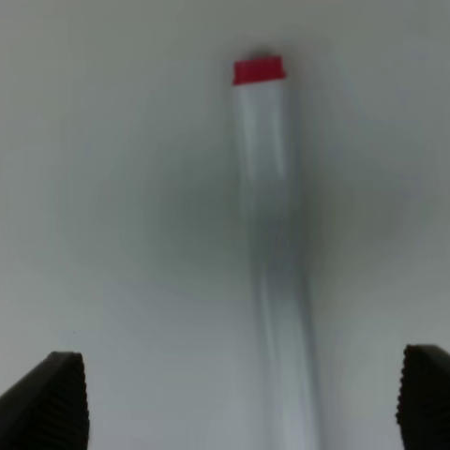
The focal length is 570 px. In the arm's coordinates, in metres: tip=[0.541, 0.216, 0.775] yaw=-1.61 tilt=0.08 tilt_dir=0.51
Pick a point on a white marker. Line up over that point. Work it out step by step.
White marker: pixel (272, 262)
Spot straight below the gripper: (244, 278)
Error right in the picture ≈ 0.008 m
Error up in the picture ≈ 0.005 m
Picture right, in the arm's axes = (cos(yaw), sin(yaw)) = (cos(-1.61), sin(-1.61)) = (-0.039, -0.999)
Picture up, in the arm's axes = (-sin(yaw), cos(yaw)) = (0.999, -0.039)
Move = error right × picture right + error up × picture up = 0.008 × (-0.039, -0.999) + 0.005 × (0.999, -0.039) = (0.005, -0.008) m
New position = tip + move = (0.541, 0.216) + (0.005, -0.008) = (0.546, 0.208) m
Length of the move = √(0.005² + (-0.008)²) = 0.009 m
Lined up before the move (within 0.02 m)? 0.009 < 0.02, so yes
